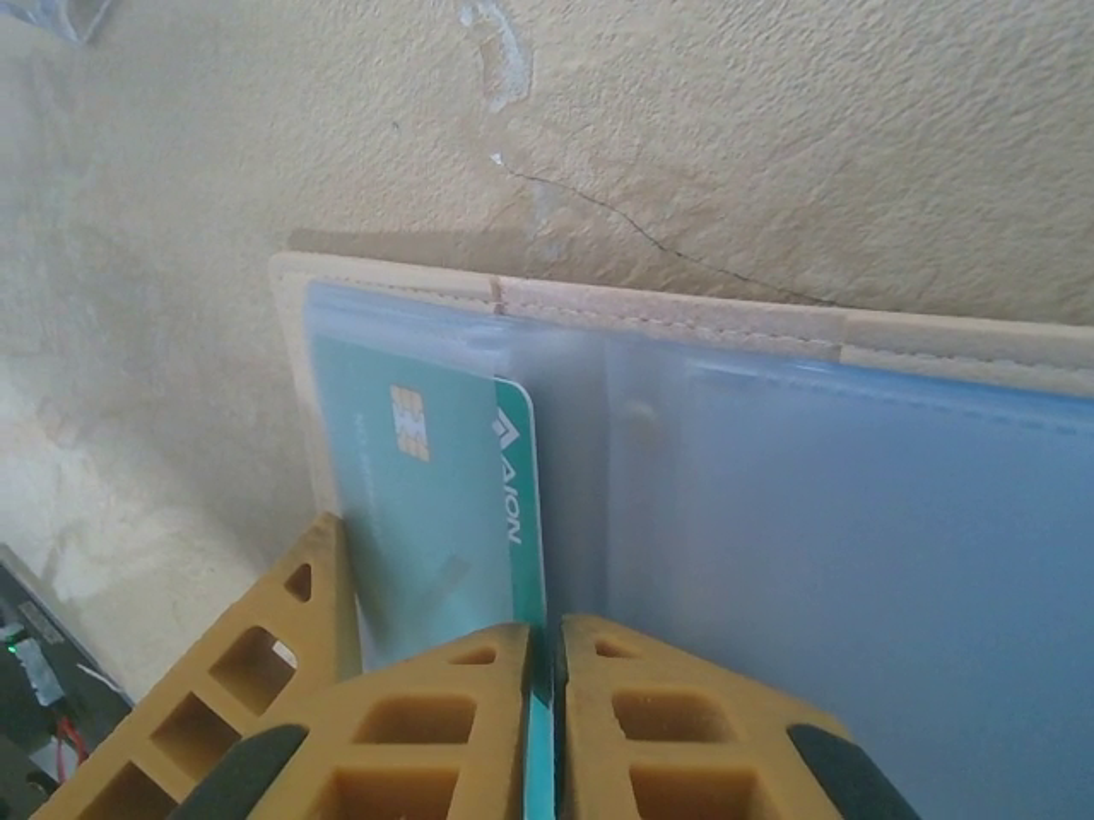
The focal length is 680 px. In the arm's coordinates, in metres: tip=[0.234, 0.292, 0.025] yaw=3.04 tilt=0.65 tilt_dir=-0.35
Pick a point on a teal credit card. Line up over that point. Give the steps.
Teal credit card: at (431, 439)
Where the gripper would land: (592, 609)
Error right in the picture ≈ -0.026 m
Error up in the picture ≈ 0.025 m
Picture right, in the arm's axes = (cos(yaw), sin(yaw)) = (cos(3.04), sin(3.04)) = (-0.995, 0.101)
Picture up, in the arm's axes = (-sin(yaw), cos(yaw)) = (-0.101, -0.995)
Move = error right × picture right + error up × picture up = -0.026 × (-0.995, 0.101) + 0.025 × (-0.101, -0.995) = (0.023, -0.028) m
New position = tip + move = (0.234, 0.292) + (0.023, -0.028) = (0.257, 0.264) m
Distance to move = √(0.023² + (-0.028)²) = 0.036 m
Lined up before moving (within 0.02 m)? 0.036 ≥ 0.02, so no
